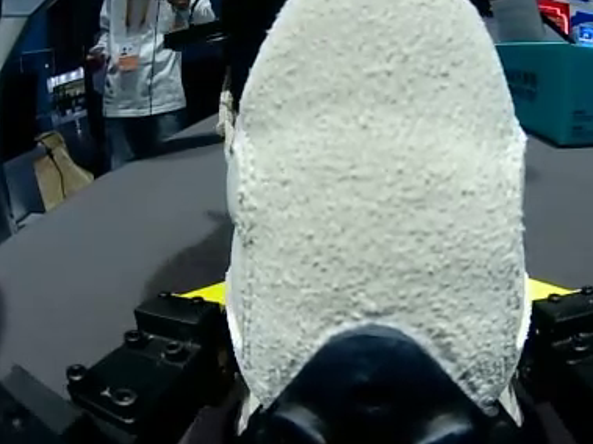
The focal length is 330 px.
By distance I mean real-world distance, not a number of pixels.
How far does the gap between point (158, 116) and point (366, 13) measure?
1.380 m

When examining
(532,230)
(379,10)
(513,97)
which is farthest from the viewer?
(513,97)

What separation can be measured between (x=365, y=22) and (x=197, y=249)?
20.0 cm

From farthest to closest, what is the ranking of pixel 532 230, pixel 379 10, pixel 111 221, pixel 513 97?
1. pixel 513 97
2. pixel 111 221
3. pixel 532 230
4. pixel 379 10

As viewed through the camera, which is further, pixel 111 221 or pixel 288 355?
pixel 111 221

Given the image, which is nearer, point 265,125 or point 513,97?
point 265,125

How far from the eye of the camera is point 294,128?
60 mm

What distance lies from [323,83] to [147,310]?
2.84 inches

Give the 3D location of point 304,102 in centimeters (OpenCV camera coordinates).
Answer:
(0.1, -2.2, 5.9)

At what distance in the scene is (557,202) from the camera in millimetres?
209

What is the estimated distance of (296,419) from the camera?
0.174 feet

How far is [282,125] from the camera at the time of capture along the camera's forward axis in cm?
6.1

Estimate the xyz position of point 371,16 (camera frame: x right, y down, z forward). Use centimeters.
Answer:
(1.3, -3.8, 5.2)

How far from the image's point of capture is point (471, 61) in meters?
0.051

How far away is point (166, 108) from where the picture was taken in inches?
48.85

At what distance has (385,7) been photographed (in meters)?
0.051

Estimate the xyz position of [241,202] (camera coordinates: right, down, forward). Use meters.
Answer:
(-0.011, -0.004, 0.066)

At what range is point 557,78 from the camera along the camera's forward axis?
29.4cm

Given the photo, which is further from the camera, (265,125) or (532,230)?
(532,230)

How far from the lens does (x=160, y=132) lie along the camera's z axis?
127.4 cm

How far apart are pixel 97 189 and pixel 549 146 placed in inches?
22.92

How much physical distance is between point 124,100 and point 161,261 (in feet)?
4.102

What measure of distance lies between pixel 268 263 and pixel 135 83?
4.543ft
